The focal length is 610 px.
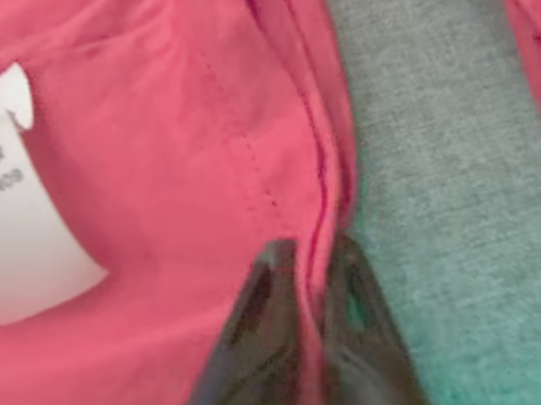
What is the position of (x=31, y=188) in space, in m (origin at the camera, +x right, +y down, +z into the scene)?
(-0.039, -0.002, 0.100)

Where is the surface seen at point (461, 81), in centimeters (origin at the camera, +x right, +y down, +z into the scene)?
(3.5, -2.2, 10.9)

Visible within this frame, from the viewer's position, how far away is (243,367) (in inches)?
3.05

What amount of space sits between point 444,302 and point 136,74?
7.5 centimetres

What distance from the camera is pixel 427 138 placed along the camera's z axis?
0.11 metres

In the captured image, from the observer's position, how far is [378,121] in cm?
11.0

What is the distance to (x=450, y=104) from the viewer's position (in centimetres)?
10.8

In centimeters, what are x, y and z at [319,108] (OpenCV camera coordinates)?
(0.9, -1.7, 10.7)

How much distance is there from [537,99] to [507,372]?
0.153 ft

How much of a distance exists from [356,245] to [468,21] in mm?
52

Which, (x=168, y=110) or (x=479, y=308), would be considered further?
(x=168, y=110)

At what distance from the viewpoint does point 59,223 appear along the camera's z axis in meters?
0.10

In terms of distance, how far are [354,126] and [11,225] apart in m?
0.06

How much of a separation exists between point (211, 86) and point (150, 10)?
0.089ft

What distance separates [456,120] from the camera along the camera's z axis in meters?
0.11

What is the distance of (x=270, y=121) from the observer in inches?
4.34

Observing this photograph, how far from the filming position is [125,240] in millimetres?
109

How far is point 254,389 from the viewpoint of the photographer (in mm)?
75

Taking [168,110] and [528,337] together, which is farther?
[168,110]

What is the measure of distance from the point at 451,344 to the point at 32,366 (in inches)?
2.75
